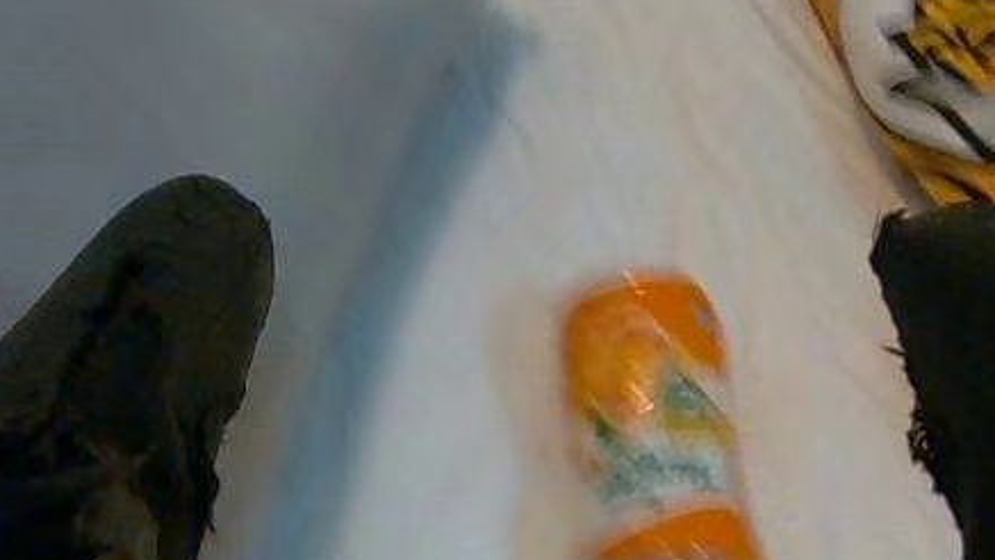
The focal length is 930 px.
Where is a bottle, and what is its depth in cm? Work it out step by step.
Location: (672, 552)
Edges: (585, 494), (738, 483)
Size in the image = √((738 - 585)² + (494 - 483)²) = 153 px
Actual size ≈ 4.4 cm
Depth = focal length × actual size / size in the image = 930 × 4.4 / 153 = 26.7 cm
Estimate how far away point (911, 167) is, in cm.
40.7
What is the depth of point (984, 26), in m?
0.439
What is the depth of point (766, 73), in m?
0.472
